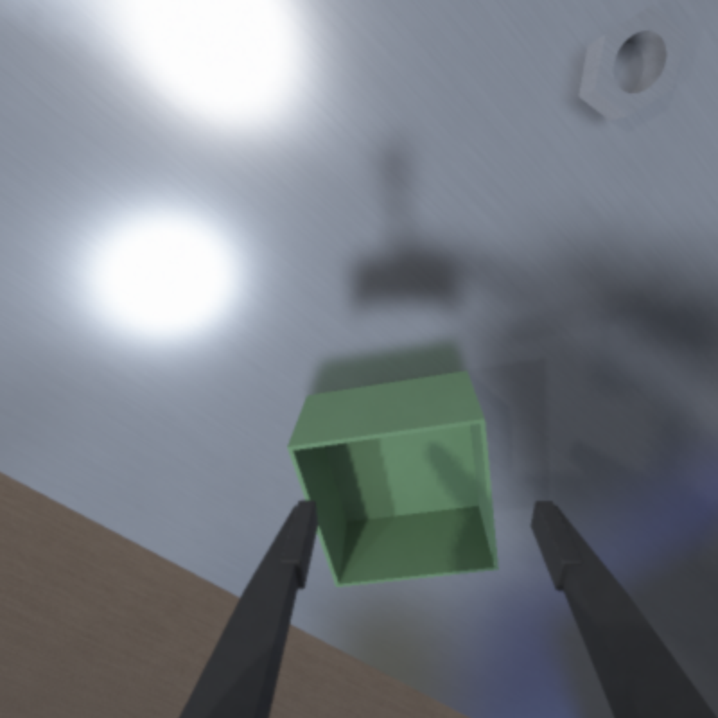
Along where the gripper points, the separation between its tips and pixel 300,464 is 7.0 centimeters.
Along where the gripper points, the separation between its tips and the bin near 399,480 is 11.7 centimeters.
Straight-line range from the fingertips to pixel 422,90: 18.2 centimeters.
